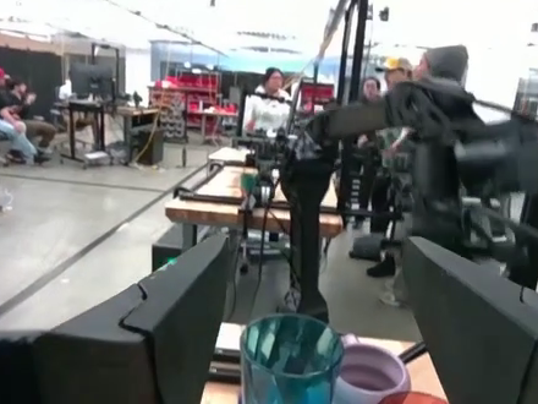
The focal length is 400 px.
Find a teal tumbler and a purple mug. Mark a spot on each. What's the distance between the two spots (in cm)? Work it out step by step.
Teal tumbler: pixel (291, 347), depth ≈ 38.4 cm
Purple mug: pixel (373, 378), depth ≈ 41.1 cm
Difference in the image plane ≈ 9.7 cm
Depth difference = 41.1 - 38.4 = 2.7 cm
Total distance = √(difference in the image plane² + depth difference²) = √(9.7² + 2.7²) = 10.1 cm
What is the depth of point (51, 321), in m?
2.219
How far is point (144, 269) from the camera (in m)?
2.902
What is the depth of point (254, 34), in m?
5.199
